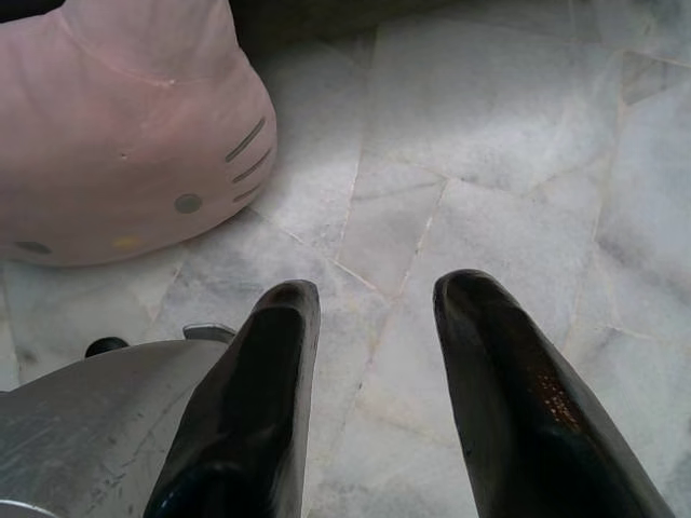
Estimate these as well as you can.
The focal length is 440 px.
Does the pillow at [124, 134] lie farther from the camera than point [617, 433]? Write 1 for yes and 0 for no.
Answer: 1
